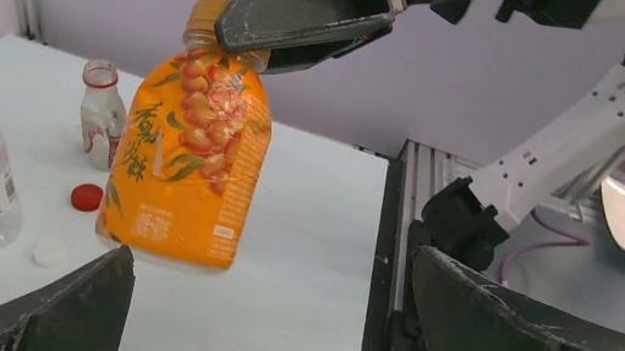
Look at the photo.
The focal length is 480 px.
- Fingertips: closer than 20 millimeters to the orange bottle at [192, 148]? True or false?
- False
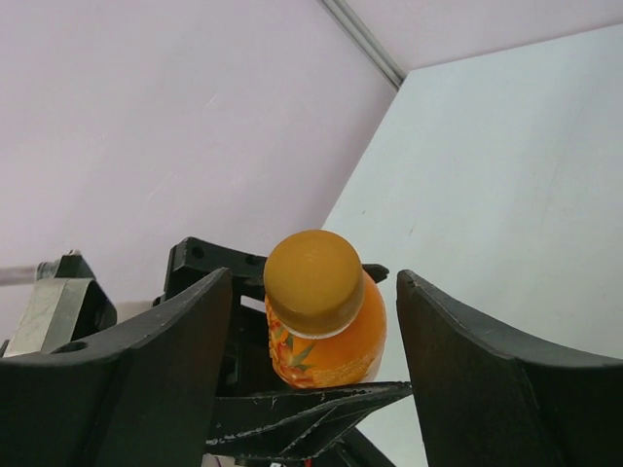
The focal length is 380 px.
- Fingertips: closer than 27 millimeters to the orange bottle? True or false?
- True
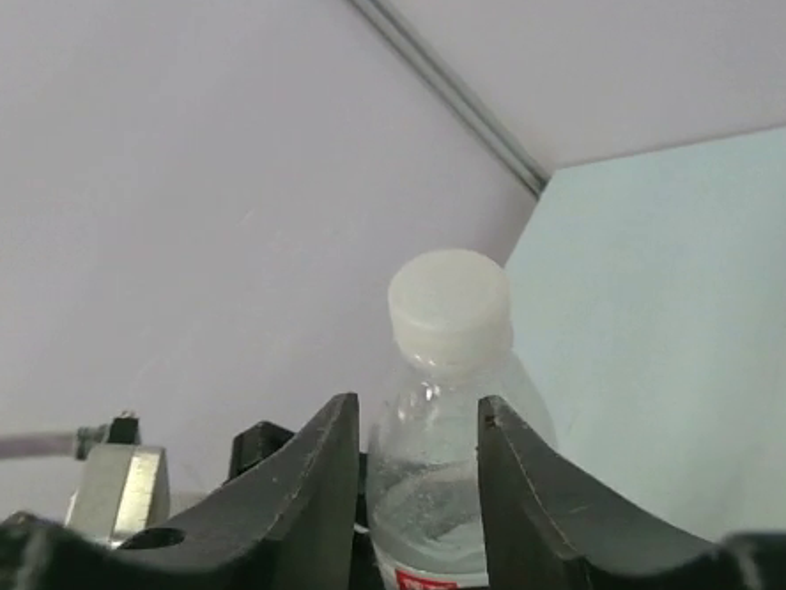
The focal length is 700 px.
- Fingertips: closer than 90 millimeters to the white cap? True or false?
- True
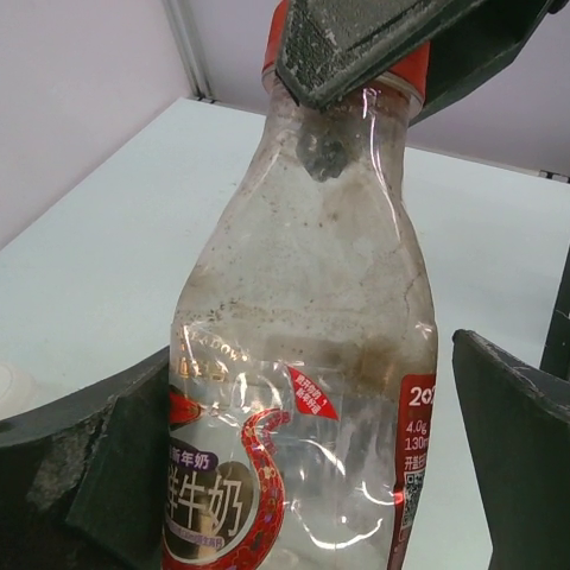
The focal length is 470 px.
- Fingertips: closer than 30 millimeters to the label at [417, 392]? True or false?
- False
